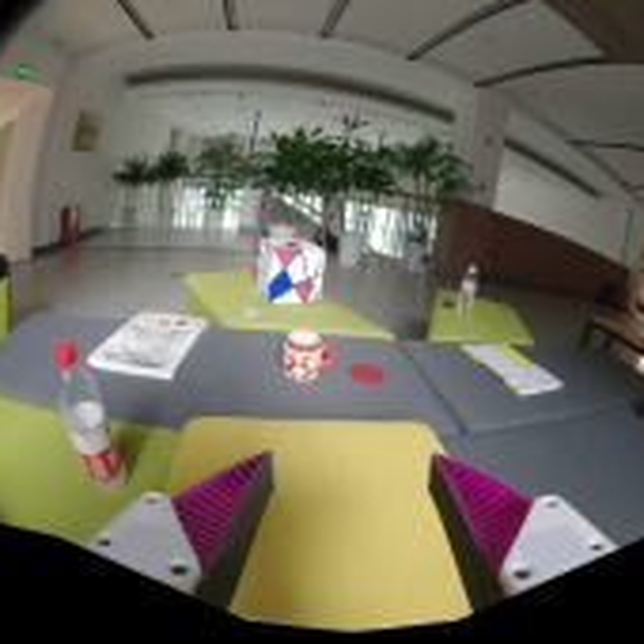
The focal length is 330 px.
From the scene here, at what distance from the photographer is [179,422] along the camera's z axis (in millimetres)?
548

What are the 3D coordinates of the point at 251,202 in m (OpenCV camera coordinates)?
(-1.234, -2.049, 5.377)

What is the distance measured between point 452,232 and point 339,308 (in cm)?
395.4

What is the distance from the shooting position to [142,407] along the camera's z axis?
1.848 feet

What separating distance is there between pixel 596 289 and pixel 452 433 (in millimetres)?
7779

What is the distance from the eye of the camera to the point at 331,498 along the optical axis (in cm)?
40.3

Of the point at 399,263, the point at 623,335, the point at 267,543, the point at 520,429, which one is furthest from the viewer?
the point at 399,263

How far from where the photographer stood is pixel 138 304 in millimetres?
2133

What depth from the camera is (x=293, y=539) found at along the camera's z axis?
332 mm

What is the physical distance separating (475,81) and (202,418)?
5.18m

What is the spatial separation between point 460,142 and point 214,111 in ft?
19.36

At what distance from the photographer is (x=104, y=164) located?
4.62 m

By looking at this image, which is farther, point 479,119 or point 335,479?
point 479,119

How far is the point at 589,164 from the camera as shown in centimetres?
462.2

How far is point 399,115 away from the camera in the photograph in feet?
18.81

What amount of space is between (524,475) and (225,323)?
923 millimetres

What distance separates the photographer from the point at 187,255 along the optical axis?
3.83m

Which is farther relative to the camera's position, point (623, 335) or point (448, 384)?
point (623, 335)

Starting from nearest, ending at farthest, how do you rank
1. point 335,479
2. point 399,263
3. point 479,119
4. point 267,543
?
point 267,543 < point 335,479 < point 479,119 < point 399,263

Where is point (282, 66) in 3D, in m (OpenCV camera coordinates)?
(-0.784, -4.258, 4.241)

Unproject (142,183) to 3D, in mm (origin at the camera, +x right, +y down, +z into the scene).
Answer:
(-3595, -2711, 5380)

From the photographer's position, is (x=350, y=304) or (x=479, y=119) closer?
(x=350, y=304)

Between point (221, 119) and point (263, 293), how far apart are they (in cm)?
829.9
